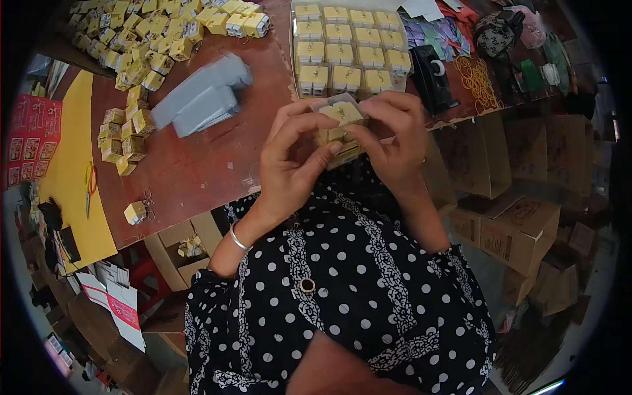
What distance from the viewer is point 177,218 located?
0.376 m

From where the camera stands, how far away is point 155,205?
0.370 meters

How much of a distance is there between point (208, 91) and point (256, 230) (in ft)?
0.848

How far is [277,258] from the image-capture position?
0.228 meters

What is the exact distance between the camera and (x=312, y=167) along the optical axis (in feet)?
0.724

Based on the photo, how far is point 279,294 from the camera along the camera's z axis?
0.661 ft

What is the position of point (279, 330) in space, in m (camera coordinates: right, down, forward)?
(-0.036, 0.145, 0.172)

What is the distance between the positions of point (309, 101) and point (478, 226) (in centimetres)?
115.8

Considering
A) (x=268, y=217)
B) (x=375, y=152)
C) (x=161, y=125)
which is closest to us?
(x=375, y=152)

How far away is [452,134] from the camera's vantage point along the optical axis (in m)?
0.889

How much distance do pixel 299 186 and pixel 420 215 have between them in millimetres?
188

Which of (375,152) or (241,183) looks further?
(241,183)

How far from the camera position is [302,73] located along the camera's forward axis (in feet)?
0.920

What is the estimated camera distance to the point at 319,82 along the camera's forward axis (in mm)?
288

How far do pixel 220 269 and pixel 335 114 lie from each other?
11.70 inches

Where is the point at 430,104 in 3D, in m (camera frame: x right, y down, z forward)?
(0.248, -0.185, 0.359)

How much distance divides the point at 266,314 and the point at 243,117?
341 mm

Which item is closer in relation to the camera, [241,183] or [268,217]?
[268,217]

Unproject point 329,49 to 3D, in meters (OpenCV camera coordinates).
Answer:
(0.024, -0.232, 0.276)

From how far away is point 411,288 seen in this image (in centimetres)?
18.5

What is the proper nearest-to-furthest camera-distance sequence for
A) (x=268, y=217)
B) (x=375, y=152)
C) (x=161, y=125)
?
1. (x=375, y=152)
2. (x=268, y=217)
3. (x=161, y=125)

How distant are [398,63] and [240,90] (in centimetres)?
30.4

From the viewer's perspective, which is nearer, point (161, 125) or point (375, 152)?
point (375, 152)
